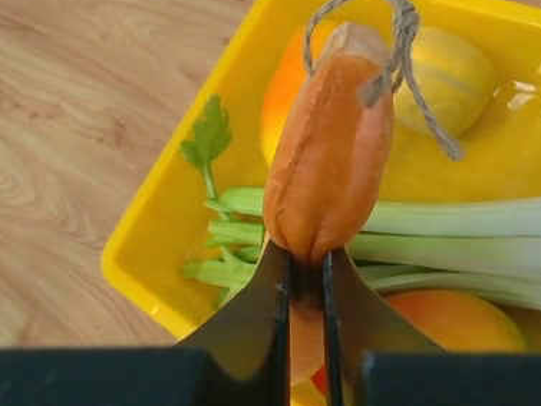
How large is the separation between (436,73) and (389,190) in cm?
8.0

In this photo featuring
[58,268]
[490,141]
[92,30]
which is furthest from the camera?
[92,30]

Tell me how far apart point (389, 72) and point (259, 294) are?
50mm

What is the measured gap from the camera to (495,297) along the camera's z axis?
10.70 inches

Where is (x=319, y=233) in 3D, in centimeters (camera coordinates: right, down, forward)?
(1.1, 0.6, 12.0)

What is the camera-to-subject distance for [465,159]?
32.6 cm

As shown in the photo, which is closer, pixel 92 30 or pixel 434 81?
pixel 434 81

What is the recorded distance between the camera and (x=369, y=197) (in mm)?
116

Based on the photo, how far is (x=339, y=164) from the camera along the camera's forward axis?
0.365ft

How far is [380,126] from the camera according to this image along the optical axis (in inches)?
4.26

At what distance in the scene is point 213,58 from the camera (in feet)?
1.493

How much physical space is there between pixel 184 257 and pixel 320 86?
291 mm

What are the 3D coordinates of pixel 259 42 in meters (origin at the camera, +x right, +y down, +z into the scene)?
(-0.007, -0.107, 0.367)

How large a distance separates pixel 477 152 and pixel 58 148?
36.1 centimetres

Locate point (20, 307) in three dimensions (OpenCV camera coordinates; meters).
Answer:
(-0.199, 0.084, 0.463)

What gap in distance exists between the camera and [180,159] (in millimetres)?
361

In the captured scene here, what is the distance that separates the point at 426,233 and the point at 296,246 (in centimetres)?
18.6

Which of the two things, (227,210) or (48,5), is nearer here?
(227,210)

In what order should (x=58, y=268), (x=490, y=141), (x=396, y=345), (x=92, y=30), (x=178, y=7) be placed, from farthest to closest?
(x=92, y=30), (x=178, y=7), (x=58, y=268), (x=490, y=141), (x=396, y=345)

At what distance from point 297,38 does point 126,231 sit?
0.166 m

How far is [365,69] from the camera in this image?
105 millimetres

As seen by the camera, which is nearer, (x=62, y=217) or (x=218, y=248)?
(x=218, y=248)

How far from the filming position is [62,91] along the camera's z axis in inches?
20.83
